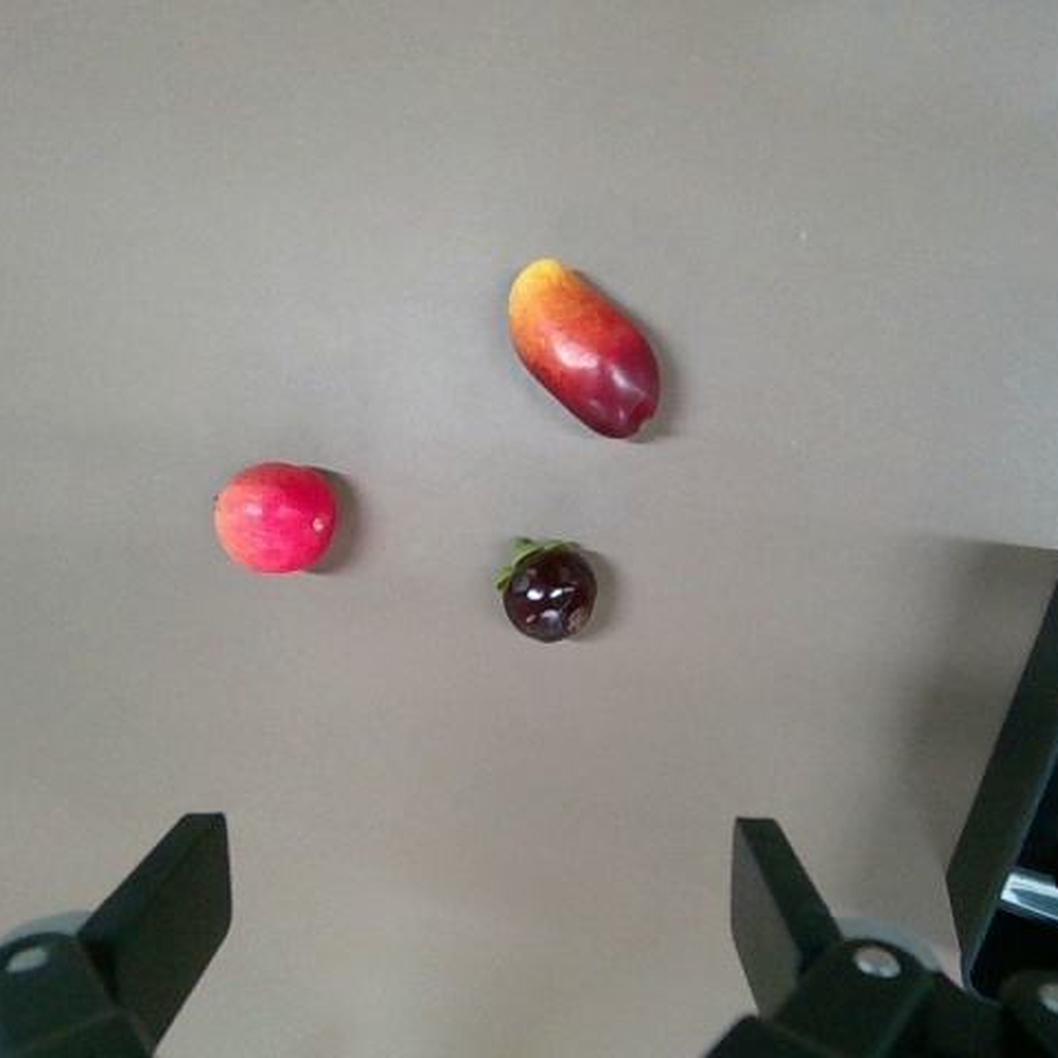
Operator: Checking: how far is the round pink fruit @ column 276, row 516 from my camera right now?
Robot: 0.558m
Operator: Checking: how far is the dark fruit @ column 549, row 594 from my camera right now?
Robot: 0.525m
Operator: Checking: how far is the mango from my camera right now?
Robot: 0.501m
Operator: teleop here, will the dark fruit @ column 549, row 594 fit between the pads at 0.1m open?
Robot: Yes
Operator: For a 0.2m opening, is the round pink fruit @ column 276, row 516 narrow enough?
Robot: Yes
